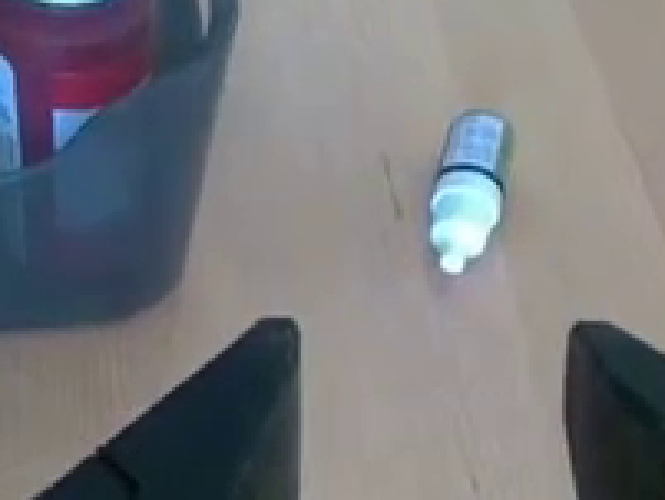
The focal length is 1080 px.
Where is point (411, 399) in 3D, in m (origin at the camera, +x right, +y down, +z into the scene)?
(0.019, 0.034, 0.248)

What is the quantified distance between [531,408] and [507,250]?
0.048 meters

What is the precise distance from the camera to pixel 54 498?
0.229 feet

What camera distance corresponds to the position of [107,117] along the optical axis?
197 mm

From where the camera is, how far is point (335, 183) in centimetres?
28.9

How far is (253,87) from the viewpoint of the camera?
30.9cm

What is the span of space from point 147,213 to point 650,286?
0.443ft

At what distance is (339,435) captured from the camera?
0.787ft

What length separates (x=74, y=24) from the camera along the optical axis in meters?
0.198

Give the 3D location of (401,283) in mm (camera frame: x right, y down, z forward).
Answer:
(18, 8, 270)

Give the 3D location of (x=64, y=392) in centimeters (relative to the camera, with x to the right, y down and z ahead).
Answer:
(-6.0, 3.1, 23.9)

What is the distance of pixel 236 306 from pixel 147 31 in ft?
0.251

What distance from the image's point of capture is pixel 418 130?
1.005ft

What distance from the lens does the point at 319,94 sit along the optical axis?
0.311 meters

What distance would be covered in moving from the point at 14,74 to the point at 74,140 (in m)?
0.021

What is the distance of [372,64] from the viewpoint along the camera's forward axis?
322 mm
